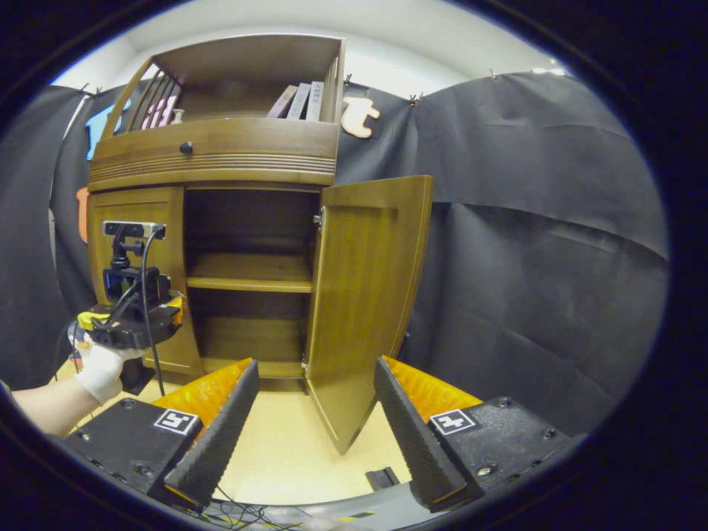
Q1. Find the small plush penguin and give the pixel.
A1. Small plush penguin not visible.

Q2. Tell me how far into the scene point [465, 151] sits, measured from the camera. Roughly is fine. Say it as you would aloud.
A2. Seven hundred sixty-two millimetres.

